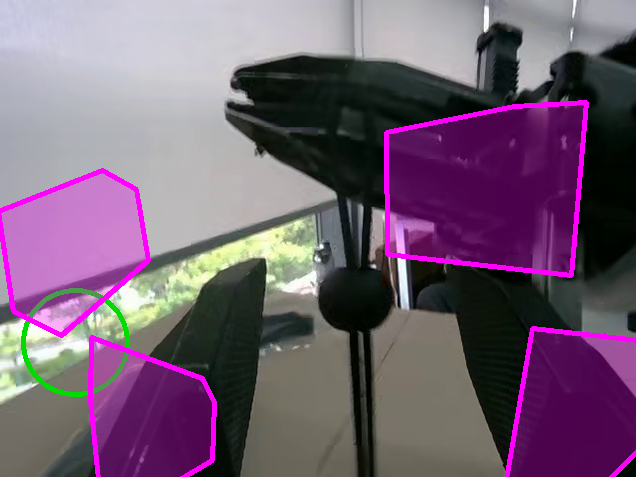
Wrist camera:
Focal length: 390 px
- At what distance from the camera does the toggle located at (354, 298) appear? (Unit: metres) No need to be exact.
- 0.11m
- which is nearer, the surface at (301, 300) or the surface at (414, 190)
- The surface at (414, 190)
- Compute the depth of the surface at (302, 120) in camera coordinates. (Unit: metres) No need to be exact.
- 0.09m
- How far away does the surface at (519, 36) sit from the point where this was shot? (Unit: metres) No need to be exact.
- 0.14m
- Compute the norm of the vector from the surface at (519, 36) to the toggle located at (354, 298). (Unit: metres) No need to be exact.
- 0.11m
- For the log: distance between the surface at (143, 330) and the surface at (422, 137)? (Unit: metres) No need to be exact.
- 0.55m
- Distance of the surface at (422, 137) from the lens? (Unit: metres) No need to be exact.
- 0.10m
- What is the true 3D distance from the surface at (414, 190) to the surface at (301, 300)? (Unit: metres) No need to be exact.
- 0.56m
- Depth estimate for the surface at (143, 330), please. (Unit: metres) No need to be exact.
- 0.55m
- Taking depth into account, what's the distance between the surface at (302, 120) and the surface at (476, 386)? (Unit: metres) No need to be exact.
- 0.08m
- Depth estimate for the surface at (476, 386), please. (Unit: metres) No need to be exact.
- 0.09m
